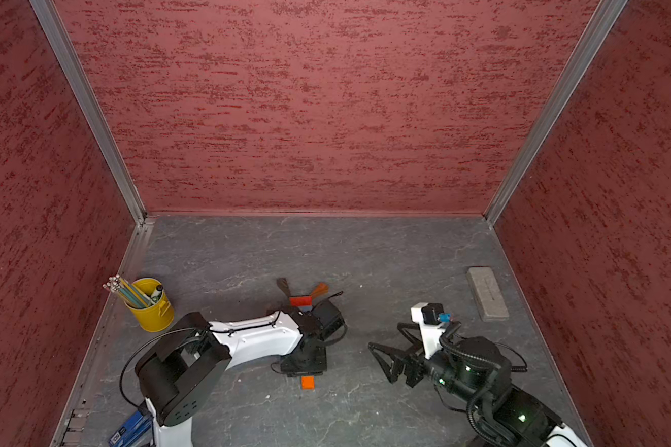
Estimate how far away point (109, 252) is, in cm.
109.4
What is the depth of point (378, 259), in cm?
112.8
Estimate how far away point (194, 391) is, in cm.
46.9
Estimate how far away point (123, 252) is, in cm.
119.2
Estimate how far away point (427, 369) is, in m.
0.640
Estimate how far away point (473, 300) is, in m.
1.029
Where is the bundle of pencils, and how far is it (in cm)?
(131, 293), 87.8 cm
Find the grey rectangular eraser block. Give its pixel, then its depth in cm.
(482, 279), 103.7 cm
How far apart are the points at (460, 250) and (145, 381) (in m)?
0.973
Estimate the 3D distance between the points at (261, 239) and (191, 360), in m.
0.430
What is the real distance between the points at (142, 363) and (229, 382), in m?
0.416
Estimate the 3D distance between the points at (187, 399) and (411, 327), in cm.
45.8
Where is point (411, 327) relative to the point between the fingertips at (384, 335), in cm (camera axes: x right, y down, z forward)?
5.4, -1.5, 0.4
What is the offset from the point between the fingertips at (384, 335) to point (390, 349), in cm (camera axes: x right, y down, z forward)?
-0.8, 0.7, -7.7
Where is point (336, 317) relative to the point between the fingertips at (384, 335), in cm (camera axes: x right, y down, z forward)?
-9.6, -3.3, 1.4
